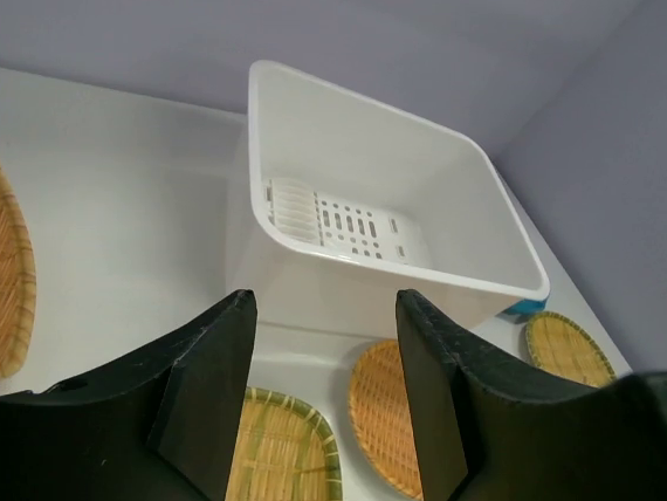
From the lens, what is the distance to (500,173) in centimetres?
104.0

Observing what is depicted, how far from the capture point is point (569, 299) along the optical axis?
82.6 cm

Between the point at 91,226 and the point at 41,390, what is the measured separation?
6.88 inches

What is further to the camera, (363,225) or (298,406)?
(363,225)

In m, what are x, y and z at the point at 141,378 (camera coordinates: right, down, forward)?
(-0.032, 0.022, 0.077)

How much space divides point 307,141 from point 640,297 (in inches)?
25.61

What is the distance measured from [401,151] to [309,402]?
1.169ft

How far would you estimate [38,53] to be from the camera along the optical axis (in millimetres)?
550

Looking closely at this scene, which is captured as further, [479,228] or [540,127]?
[540,127]

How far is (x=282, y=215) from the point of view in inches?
23.03

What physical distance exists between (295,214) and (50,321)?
0.981 ft

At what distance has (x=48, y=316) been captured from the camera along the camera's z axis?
40.4cm

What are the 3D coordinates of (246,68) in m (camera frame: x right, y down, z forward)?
(-0.125, -0.262, 0.657)

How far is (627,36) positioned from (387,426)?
81.4 centimetres

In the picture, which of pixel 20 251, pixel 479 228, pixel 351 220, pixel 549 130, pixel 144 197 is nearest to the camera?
pixel 20 251

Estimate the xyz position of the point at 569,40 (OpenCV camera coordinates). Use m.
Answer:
(0.431, -0.384, 0.818)

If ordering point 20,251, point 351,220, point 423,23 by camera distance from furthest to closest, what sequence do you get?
point 423,23, point 351,220, point 20,251

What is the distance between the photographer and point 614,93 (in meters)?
0.83

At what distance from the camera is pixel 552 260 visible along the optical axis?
88.5 centimetres

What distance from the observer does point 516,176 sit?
3.297ft

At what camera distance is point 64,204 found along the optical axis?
47.8 cm

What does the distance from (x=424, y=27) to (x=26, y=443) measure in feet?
2.51

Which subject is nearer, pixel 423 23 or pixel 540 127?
pixel 423 23
